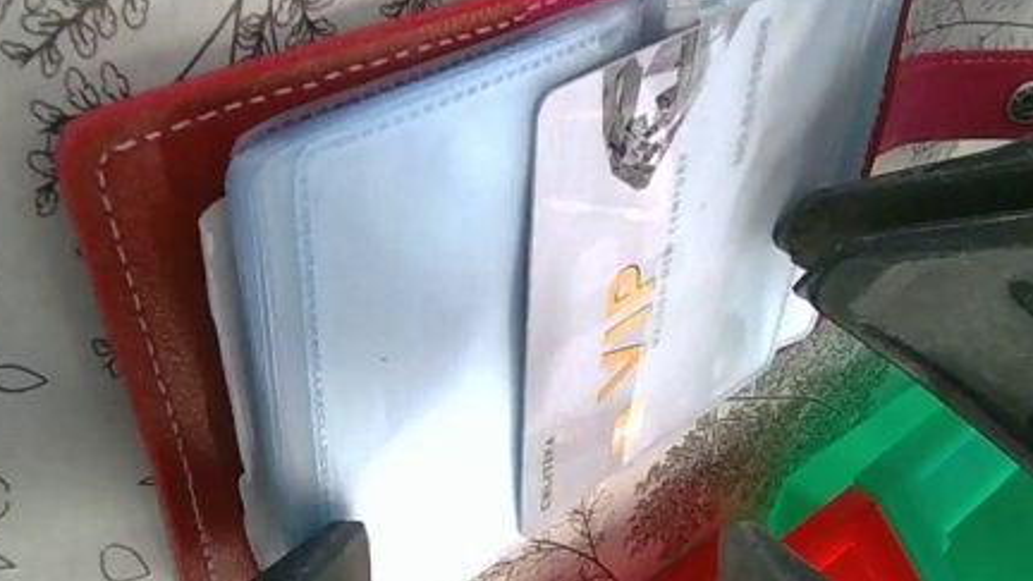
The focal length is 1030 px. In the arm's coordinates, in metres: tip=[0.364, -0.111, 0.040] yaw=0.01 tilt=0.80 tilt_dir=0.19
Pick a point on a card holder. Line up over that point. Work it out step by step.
Card holder: pixel (144, 151)
Where the gripper would land: (465, 466)
Offset right in the picture ≈ -0.032 m
Offset up in the picture ≈ 0.064 m
Picture right, in the arm's axes = (cos(yaw), sin(yaw)) = (cos(0.01), sin(0.01)) = (1.000, 0.010)
Picture up, in the arm's axes = (-sin(yaw), cos(yaw)) = (-0.010, 1.000)
Move = offset right × picture right + offset up × picture up = -0.032 × (1.000, 0.010) + 0.064 × (-0.010, 1.000) = (-0.033, 0.064) m
New position = tip + move = (0.364, -0.111) + (-0.033, 0.064) = (0.331, -0.047) m
Length of the move = √((-0.033)² + 0.064²) = 0.072 m
Lined up already (within 0.02 m)? 0.072 ≥ 0.02, so no
